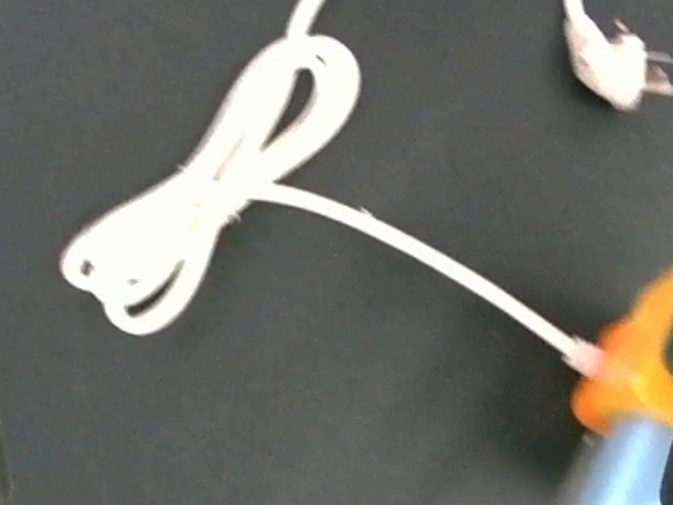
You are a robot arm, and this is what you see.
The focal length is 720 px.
Operator: For this image, is the camera closer to point column 96, row 204 or not, when compared with point column 668, row 338? Reply YES or NO.
Robot: NO
Operator: Determine the distance from point column 96, row 204 to point column 380, row 404.
Robot: ~0.172 metres
Operator: Depth reading at point column 492, row 426?
Robot: ~0.323 metres
Operator: What's the depth to point column 419, row 346?
Robot: ~0.335 metres
